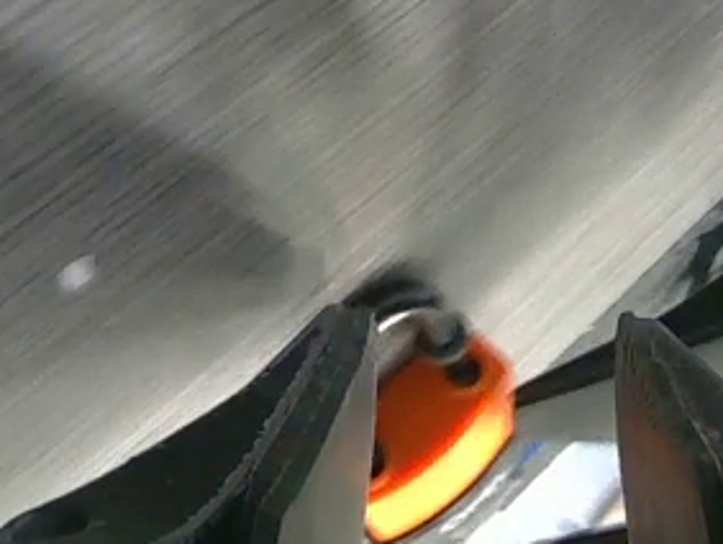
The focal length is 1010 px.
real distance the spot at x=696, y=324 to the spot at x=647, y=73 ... 5.3 cm
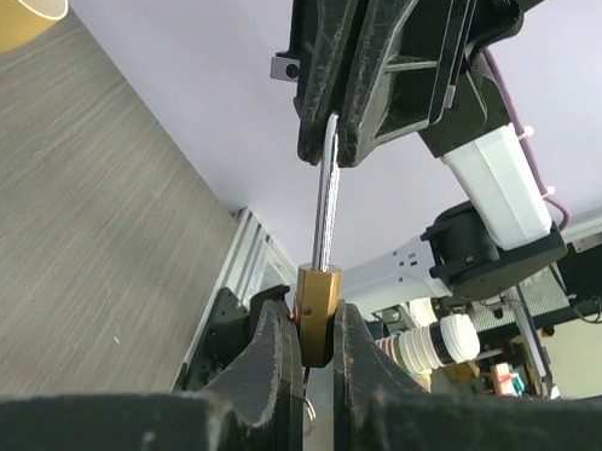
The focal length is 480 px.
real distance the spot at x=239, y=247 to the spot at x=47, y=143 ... 36.2 cm
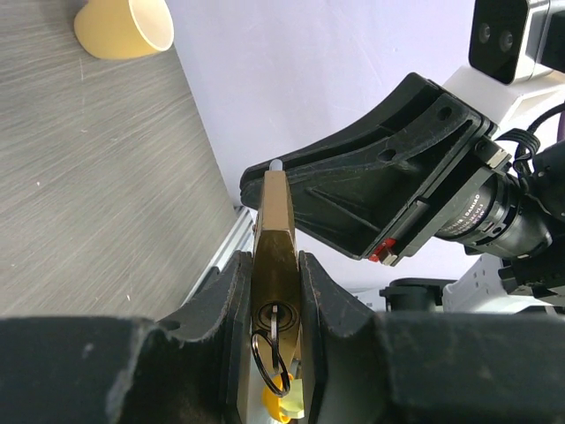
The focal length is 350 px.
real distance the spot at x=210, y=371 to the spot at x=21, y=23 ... 48.0 cm
